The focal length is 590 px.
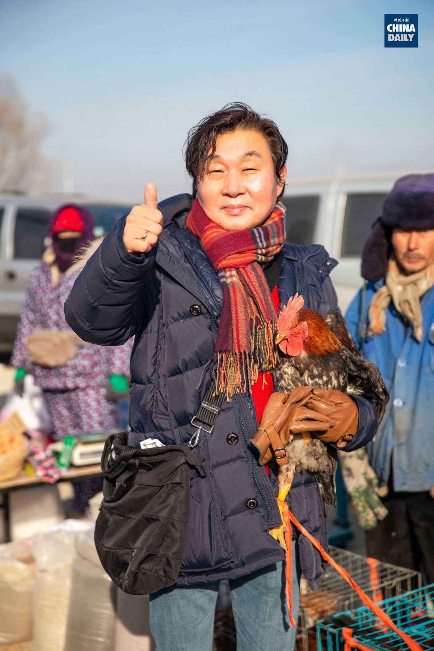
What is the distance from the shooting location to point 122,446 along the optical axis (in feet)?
6.06

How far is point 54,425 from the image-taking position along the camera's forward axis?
418 cm

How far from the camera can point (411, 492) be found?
2.89m

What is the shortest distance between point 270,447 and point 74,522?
1.88 metres

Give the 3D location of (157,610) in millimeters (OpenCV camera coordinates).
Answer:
(-184, 884, 1838)

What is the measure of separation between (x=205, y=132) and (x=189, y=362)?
2.50 feet

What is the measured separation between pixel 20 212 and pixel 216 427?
27.2 ft

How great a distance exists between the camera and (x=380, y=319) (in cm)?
298

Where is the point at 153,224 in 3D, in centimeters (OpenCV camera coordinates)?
(-17, -27, 160)

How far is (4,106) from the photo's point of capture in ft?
116

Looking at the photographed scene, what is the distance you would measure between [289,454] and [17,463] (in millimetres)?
2207

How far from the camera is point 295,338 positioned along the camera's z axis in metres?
1.89

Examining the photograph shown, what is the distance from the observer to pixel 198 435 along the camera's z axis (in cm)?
176

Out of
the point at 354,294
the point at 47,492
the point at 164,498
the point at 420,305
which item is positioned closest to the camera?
the point at 164,498

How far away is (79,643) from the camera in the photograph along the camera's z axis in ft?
8.78

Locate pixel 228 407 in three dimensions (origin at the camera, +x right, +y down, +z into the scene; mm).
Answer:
(37, 252, 1815)

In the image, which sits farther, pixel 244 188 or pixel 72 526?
pixel 72 526

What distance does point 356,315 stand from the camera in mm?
3135

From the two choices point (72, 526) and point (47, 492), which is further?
point (47, 492)

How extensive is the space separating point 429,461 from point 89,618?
5.62ft

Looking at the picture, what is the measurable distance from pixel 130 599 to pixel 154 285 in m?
1.43

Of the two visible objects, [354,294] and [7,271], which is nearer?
[354,294]

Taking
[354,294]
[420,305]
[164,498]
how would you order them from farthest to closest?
[354,294] > [420,305] > [164,498]
